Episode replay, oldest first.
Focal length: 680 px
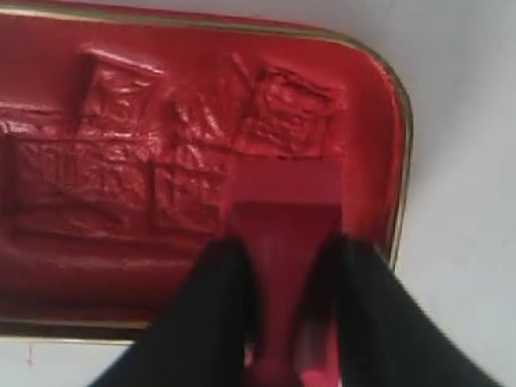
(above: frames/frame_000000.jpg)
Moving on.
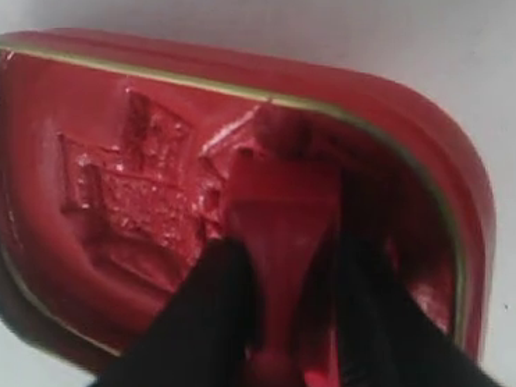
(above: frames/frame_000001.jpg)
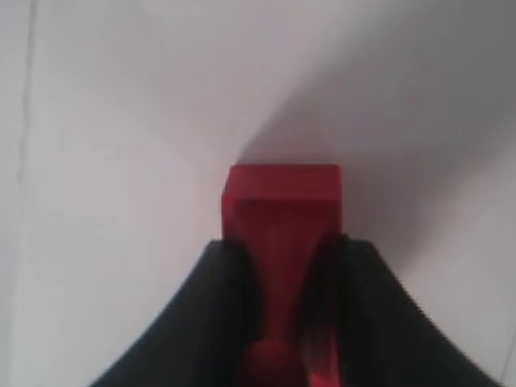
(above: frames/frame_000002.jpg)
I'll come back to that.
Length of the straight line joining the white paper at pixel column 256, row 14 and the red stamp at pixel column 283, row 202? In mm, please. Just about 36 millimeters.
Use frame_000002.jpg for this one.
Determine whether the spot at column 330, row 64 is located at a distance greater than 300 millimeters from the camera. no
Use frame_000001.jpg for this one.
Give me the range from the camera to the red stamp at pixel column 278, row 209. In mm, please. It's about 113 millimeters away.
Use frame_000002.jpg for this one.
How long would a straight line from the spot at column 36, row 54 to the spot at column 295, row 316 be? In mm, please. It comes to 71 millimeters.
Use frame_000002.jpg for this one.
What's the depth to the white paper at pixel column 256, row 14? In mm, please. 123 millimeters.
